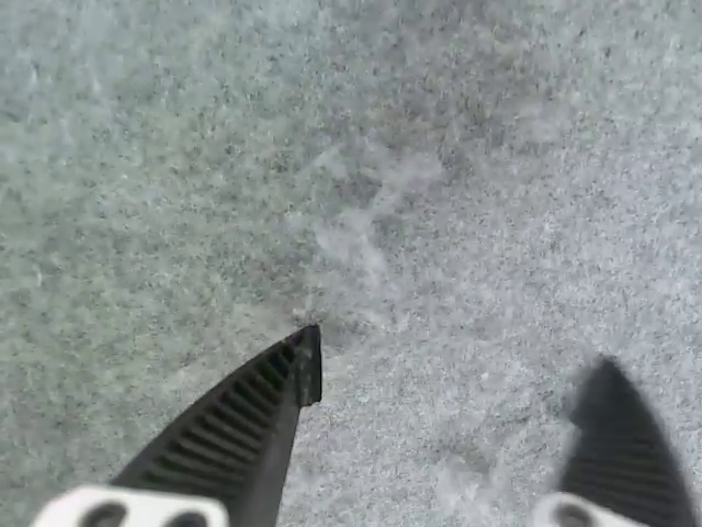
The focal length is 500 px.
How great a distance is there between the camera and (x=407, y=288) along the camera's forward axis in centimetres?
21.2

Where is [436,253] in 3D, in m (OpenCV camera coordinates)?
(0.039, -0.002, 0.212)

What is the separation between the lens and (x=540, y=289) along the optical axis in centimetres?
22.7

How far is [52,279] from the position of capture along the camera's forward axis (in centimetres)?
18.2

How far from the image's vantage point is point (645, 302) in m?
0.241

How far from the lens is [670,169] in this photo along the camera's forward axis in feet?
0.752

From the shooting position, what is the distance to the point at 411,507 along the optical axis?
0.769 ft

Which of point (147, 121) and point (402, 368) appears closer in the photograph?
point (147, 121)

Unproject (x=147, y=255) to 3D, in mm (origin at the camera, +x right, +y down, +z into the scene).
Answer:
(-74, -1, 187)

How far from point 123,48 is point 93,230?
0.064 metres

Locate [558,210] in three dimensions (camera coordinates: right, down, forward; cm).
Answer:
(9.4, -2.1, 22.1)

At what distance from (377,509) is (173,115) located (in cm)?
19.1

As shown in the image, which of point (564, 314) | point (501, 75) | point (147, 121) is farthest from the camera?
point (564, 314)

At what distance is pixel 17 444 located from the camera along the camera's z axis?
0.189 meters

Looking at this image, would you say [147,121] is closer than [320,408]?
Yes

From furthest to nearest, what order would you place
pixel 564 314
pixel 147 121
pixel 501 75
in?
pixel 564 314, pixel 501 75, pixel 147 121

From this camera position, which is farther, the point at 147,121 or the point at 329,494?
the point at 329,494

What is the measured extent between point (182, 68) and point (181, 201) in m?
0.047

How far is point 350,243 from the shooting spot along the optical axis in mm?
203

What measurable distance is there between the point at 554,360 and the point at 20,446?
0.749 ft

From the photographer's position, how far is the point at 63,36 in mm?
168

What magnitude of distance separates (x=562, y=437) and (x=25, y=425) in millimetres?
236

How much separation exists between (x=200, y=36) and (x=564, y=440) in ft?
0.795
